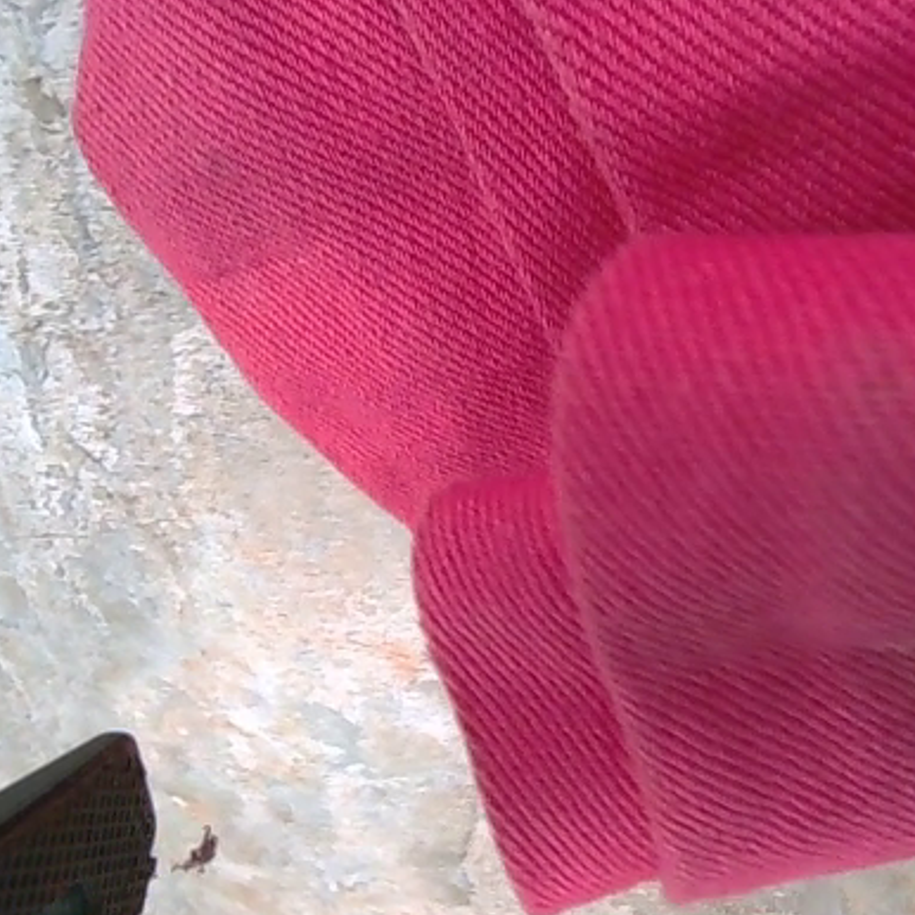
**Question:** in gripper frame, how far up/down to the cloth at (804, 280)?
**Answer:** 5.0 centimetres up

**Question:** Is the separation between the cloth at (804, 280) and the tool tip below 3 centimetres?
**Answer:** no

